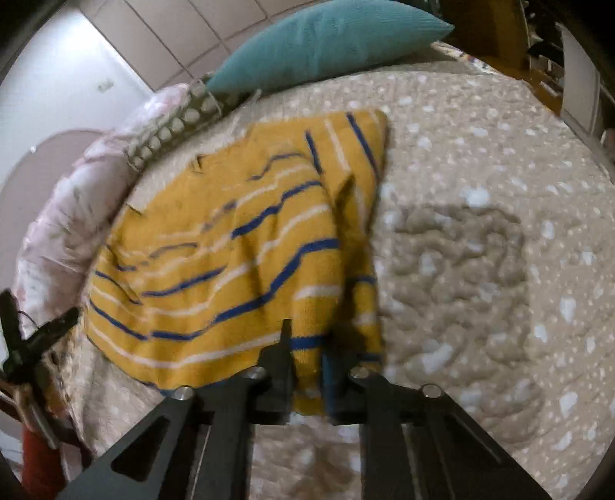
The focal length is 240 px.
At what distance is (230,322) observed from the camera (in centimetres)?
11.7

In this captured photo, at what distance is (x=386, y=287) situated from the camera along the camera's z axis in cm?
12.6

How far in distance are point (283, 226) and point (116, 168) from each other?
0.718 metres

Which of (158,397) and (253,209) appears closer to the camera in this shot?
(253,209)

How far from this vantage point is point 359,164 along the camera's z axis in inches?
6.03

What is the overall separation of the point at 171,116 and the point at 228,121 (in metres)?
0.163

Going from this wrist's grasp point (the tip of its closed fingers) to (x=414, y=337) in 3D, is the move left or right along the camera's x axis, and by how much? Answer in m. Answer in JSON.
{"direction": "right", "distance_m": 0.056}

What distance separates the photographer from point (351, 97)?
0.232 m

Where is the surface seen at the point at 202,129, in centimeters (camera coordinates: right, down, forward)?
(-23.6, -31.9, 45.3)

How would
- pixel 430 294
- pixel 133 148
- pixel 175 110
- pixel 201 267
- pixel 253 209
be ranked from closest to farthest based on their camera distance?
pixel 430 294 → pixel 253 209 → pixel 201 267 → pixel 175 110 → pixel 133 148

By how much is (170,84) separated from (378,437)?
2489 mm

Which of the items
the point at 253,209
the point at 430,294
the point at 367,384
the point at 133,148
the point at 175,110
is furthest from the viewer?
the point at 133,148

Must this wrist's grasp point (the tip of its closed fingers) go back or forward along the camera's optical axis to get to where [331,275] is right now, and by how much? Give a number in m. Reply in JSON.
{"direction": "back", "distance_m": 0.026}

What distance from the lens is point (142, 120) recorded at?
1.973ft

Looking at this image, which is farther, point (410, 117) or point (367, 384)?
point (410, 117)

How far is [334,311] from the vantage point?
10.2 centimetres

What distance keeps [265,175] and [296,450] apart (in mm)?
179

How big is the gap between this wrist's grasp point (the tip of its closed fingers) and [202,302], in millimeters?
76

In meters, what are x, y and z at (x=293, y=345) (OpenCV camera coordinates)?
(-0.004, 0.034, 0.096)

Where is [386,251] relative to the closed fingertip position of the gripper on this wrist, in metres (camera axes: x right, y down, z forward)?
(0.048, -0.044, 0.006)

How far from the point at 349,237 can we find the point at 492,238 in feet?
0.290

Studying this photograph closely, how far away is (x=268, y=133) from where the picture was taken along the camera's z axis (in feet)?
0.799

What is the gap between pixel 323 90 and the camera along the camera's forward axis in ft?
0.861

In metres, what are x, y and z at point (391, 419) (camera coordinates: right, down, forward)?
(0.025, 0.044, 0.054)

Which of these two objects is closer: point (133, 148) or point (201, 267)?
point (201, 267)

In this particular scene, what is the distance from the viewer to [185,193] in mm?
277

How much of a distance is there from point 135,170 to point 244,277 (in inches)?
27.82
